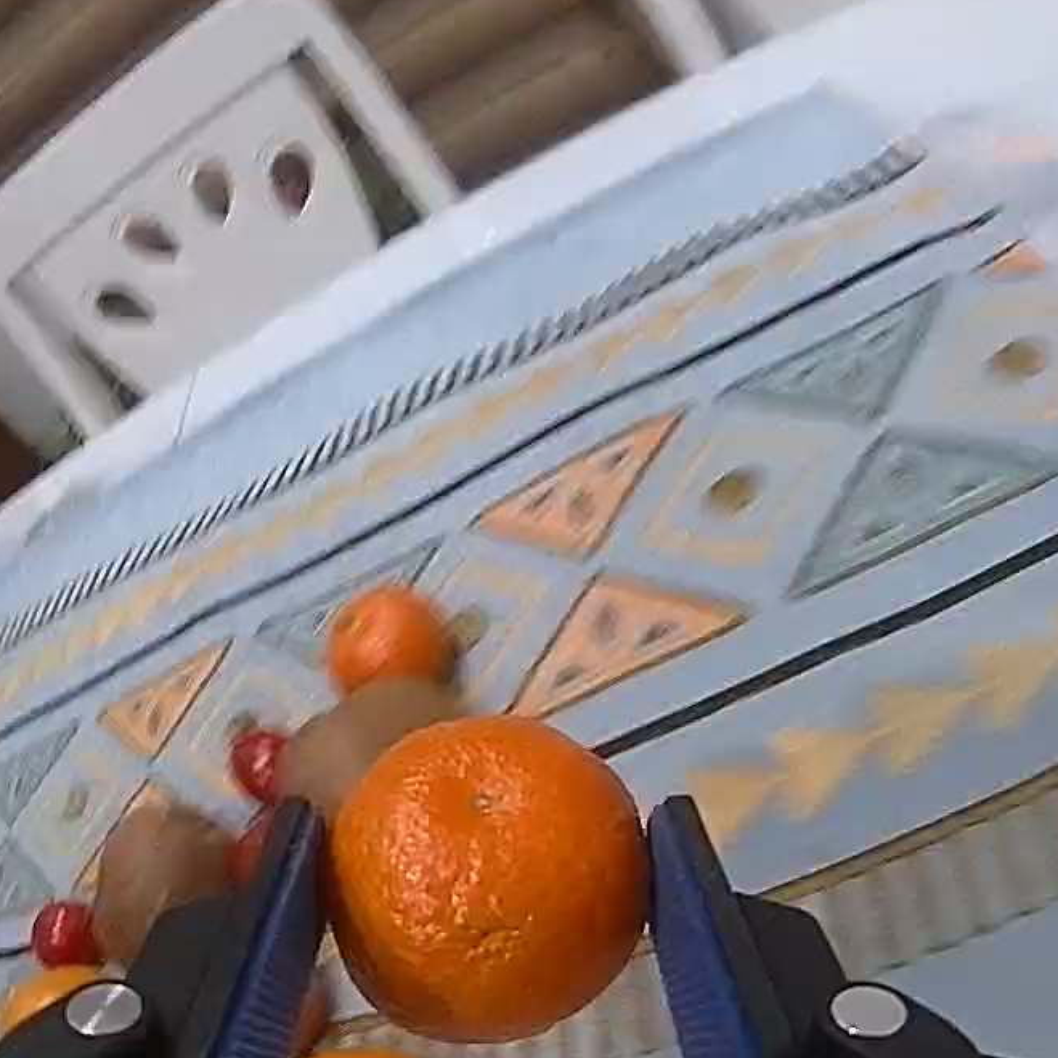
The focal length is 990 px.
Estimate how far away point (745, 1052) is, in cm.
7.7
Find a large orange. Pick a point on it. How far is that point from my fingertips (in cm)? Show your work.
Where the fingertips would meet: pixel (491, 853), depth ~ 12.9 cm
Large orange: pixel (386, 631), depth ~ 30.9 cm
Forward = object depth - fingertip depth = 30.9 - 12.9 = 18.0 cm
Right of the fingertips ~ -3.1 cm
Down from the fingertips ~ -2.0 cm
Total distance = sqrt(forward**2 + right**2 + down**2) = sqrt(18.0**2 + (-3.1)**2 + (-2.0)**2) = 18.4 cm
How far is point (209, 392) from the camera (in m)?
0.597
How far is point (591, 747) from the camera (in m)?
0.279
